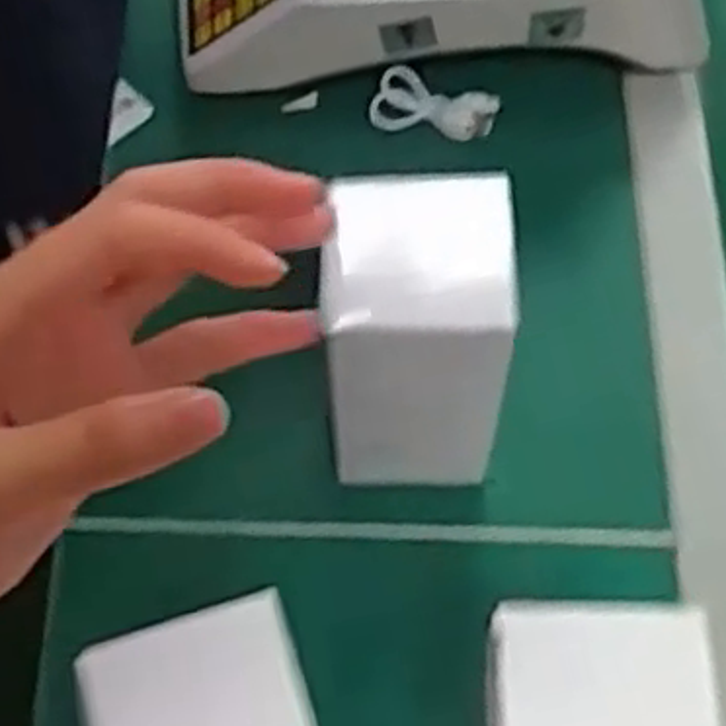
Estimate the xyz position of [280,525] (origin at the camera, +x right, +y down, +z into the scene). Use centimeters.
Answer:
(-4.1, 8.0, 62.7)

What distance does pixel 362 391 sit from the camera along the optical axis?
545 millimetres

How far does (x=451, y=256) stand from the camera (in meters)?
0.50

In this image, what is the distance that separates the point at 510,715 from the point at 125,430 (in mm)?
213

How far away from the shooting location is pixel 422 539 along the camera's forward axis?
0.62 metres

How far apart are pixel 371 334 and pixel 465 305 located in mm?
38

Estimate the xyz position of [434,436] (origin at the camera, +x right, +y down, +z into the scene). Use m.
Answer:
(0.032, 0.033, 0.583)

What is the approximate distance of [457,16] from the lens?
0.67m

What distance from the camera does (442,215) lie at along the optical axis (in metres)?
0.50

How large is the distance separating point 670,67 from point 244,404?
1.016 ft

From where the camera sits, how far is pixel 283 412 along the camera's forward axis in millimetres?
614

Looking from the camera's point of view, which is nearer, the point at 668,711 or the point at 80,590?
the point at 668,711

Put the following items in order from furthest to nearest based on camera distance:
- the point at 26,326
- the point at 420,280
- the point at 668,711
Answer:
the point at 420,280 → the point at 668,711 → the point at 26,326

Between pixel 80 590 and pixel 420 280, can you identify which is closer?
pixel 420 280

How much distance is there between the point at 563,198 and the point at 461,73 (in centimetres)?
10.3

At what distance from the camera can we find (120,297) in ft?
1.01

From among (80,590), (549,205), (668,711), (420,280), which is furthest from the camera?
(549,205)

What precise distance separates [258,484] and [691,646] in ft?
0.84

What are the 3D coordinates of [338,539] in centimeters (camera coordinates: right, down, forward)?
(-1.2, 8.5, 62.0)

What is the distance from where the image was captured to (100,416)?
0.27m

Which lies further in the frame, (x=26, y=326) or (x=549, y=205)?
(x=549, y=205)

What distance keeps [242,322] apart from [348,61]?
402 mm

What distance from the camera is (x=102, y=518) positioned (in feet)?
2.04
